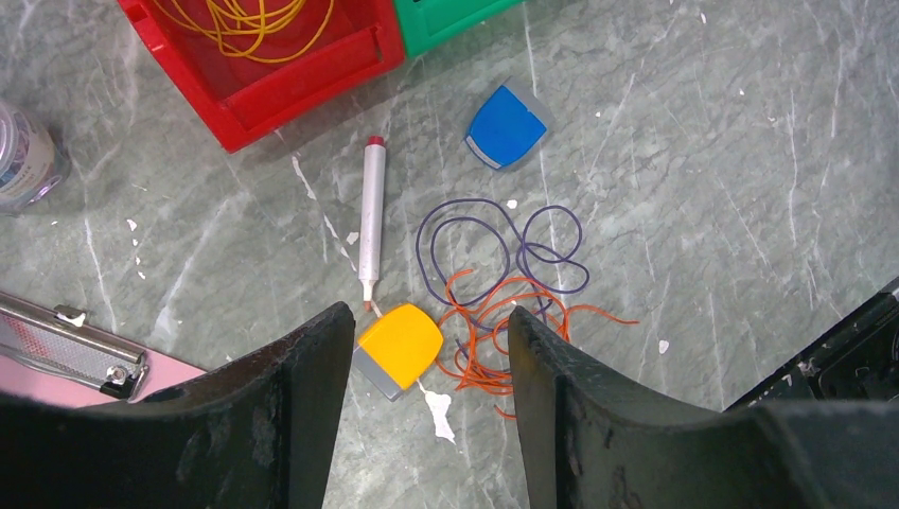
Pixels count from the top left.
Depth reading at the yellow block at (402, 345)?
282 mm
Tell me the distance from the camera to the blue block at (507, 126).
302 mm
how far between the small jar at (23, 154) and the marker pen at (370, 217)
177 mm
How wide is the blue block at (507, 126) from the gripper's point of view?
56 mm
